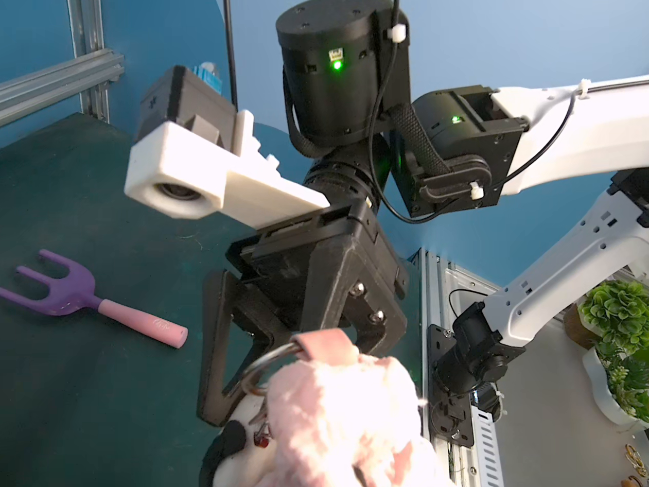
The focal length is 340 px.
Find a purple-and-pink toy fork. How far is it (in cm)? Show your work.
Position in the image: (72, 290)
Opposite edges: (16, 271), (186, 337)
Apparent span = sqrt((186 - 16)**2 + (337 - 271)**2) = 182 px
Actual span ~ 20.7 cm
Depth = focal length * actual span / apparent span = 340 * 20.7 / 182 = 38.7 cm
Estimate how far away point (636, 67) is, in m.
0.503
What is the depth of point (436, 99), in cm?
23.3
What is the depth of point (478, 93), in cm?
24.7
